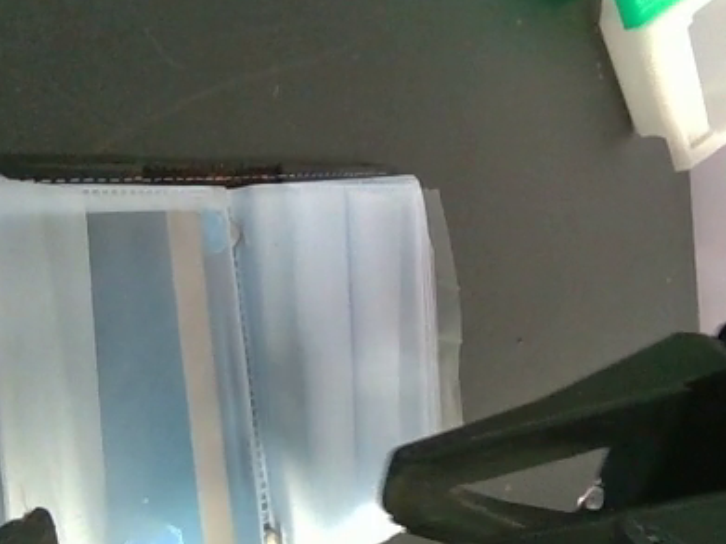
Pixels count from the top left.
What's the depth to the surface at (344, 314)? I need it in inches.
7.1 inches
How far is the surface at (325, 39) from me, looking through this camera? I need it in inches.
8.1 inches
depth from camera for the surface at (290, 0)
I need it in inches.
7.7 inches
